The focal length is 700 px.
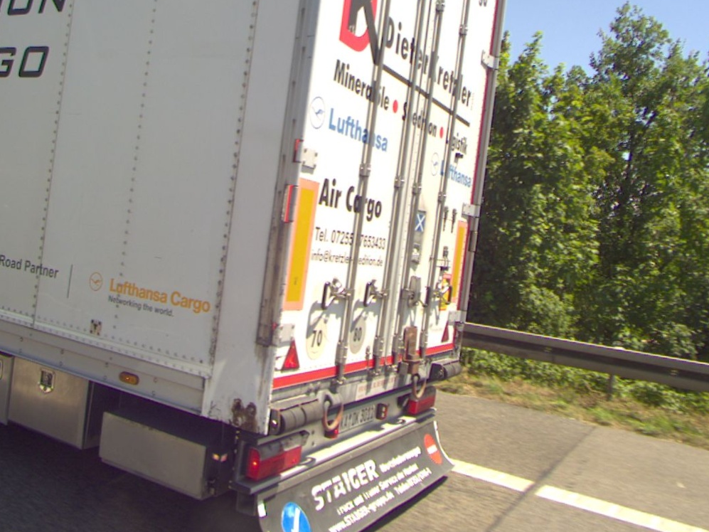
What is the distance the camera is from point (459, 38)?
104 inches

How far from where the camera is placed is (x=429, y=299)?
266cm

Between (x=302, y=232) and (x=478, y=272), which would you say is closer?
(x=478, y=272)

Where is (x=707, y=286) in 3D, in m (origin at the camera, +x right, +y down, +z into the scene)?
(5.24, 0.29, 11.09)

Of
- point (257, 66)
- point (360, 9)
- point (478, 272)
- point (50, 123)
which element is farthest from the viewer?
point (50, 123)

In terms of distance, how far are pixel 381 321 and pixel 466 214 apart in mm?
508

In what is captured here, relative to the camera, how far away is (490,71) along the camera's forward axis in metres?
2.59

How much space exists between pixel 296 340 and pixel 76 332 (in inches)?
50.5

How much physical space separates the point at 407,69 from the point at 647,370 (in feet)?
21.4

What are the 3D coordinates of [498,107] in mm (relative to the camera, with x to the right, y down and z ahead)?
(508, -548, 2548)

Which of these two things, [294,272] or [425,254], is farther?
[294,272]

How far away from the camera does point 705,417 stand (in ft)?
27.6

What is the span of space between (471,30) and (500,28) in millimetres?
100

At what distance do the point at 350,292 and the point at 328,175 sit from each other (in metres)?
0.47

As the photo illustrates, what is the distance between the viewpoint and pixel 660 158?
44.3ft

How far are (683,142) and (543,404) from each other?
8153mm

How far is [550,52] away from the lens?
3074 millimetres

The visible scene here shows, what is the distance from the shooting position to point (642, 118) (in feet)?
57.0

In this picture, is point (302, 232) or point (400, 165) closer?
point (400, 165)

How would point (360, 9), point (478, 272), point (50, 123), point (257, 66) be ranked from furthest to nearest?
1. point (50, 123)
2. point (257, 66)
3. point (360, 9)
4. point (478, 272)

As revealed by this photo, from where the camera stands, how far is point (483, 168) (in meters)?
2.58

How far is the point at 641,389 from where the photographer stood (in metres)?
9.82

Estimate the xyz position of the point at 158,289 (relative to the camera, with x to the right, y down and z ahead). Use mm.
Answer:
(-910, 105, 3184)
